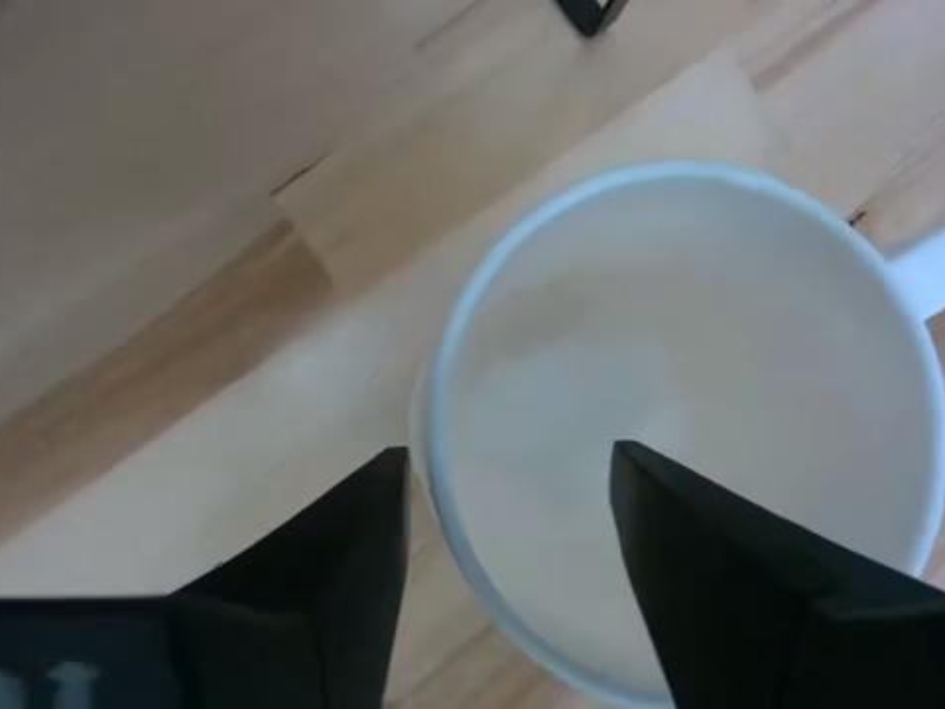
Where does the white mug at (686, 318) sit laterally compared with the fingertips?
4.5 cm right
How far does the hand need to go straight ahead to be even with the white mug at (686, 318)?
4.7 cm
